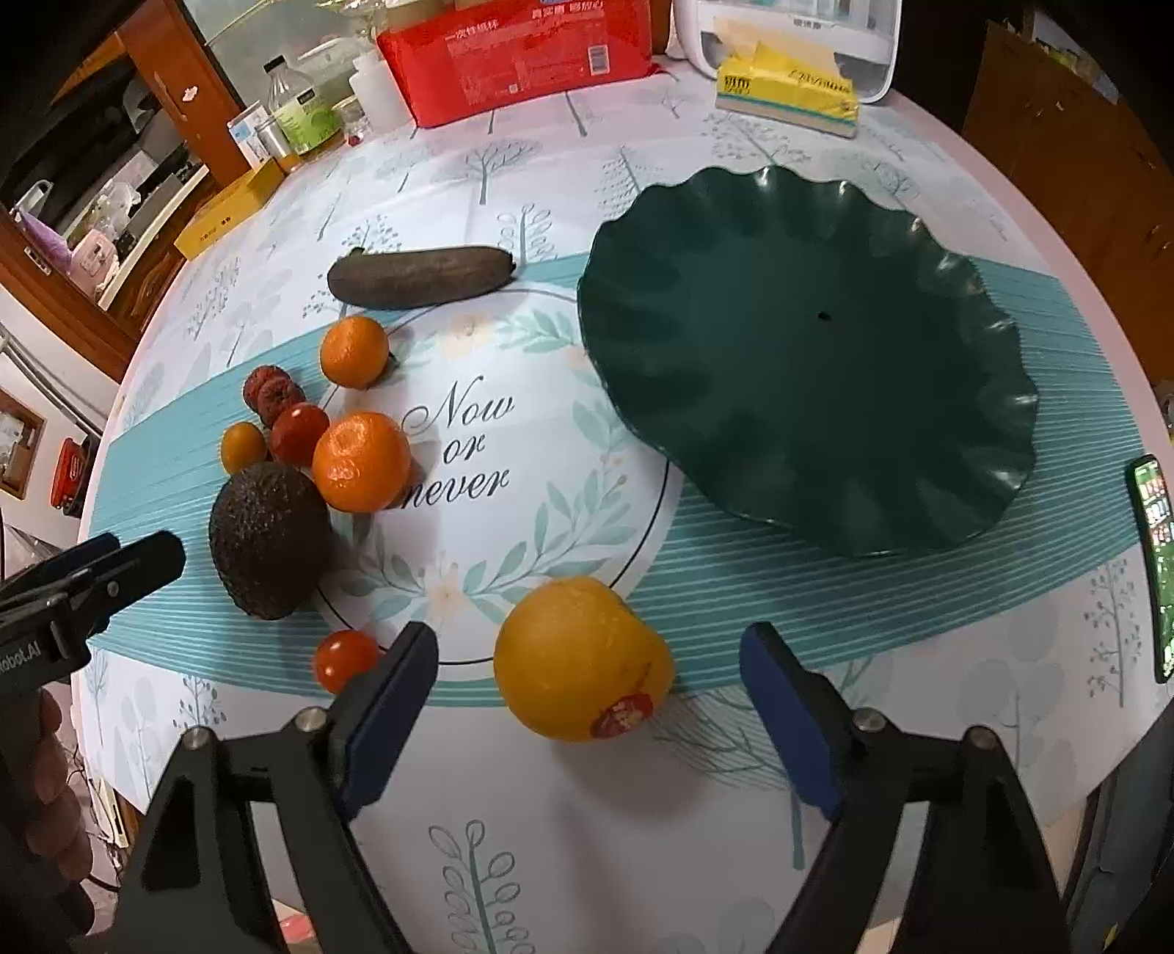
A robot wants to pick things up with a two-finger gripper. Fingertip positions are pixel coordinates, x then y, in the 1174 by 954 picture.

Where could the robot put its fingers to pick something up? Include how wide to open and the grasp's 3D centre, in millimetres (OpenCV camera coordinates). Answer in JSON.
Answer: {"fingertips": [[340, 407], [399, 329]], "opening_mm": 53, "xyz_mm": [-117, -74, 211]}

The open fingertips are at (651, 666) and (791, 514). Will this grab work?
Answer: No

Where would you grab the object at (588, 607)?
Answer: [[564, 556], [599, 764]]

